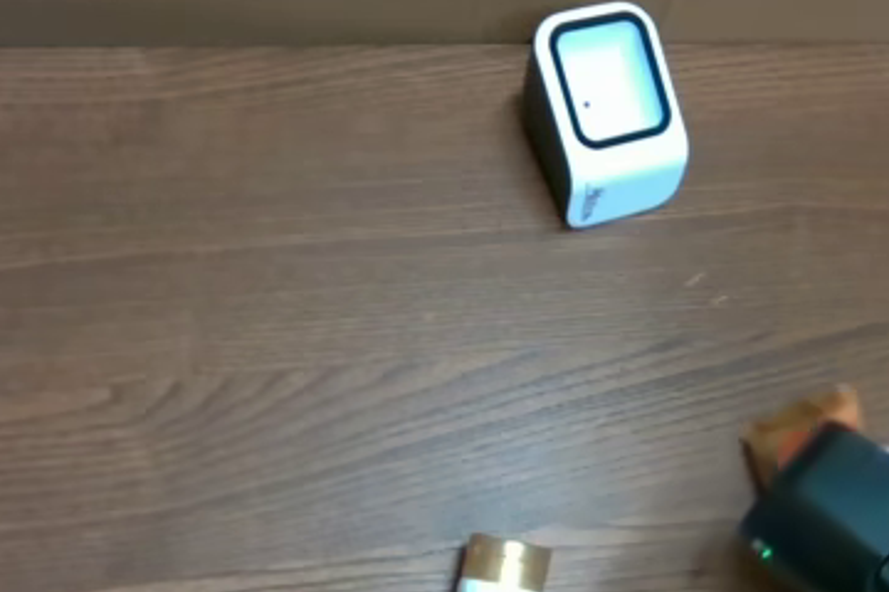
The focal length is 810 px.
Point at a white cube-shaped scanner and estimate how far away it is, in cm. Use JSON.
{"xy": [603, 122], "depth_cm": 53.0}
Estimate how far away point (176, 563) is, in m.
0.467
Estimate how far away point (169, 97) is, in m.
0.558
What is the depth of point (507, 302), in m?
0.554
